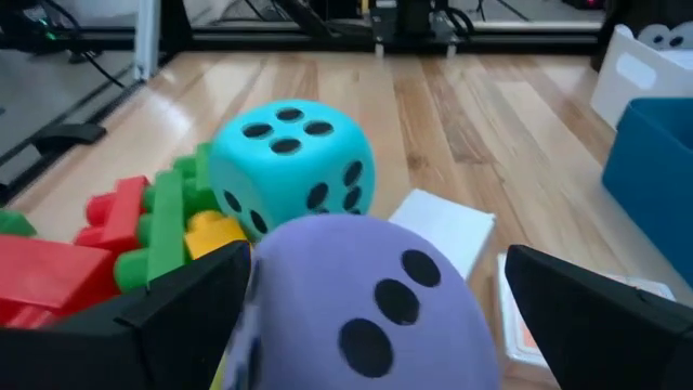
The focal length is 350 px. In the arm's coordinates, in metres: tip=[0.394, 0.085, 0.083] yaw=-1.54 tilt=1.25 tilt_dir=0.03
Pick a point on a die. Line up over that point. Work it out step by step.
Die: at (292, 166)
Where the gripper would land: below the image
Error right in the image ≈ -0.039 m
Error up in the image ≈ 0.078 m
Image right, in the arm's axes = (cos(yaw), sin(yaw)) = (cos(-1.54), sin(-1.54)) = (0.031, -1.000)
Image up, in the arm's axes = (-sin(yaw), cos(yaw)) = (1.000, 0.031)
Move = error right × image right + error up × image up = -0.039 × (0.031, -1.000) + 0.078 × (1.000, 0.031) = (0.077, 0.041) m
Target = tip + move = (0.394, 0.085) + (0.077, 0.041) = (0.471, 0.126) m
Distance to move = √(0.077² + 0.041²) = 0.087 m
Lined up before moving (within 0.02 m)? 0.087 ≥ 0.02, so no
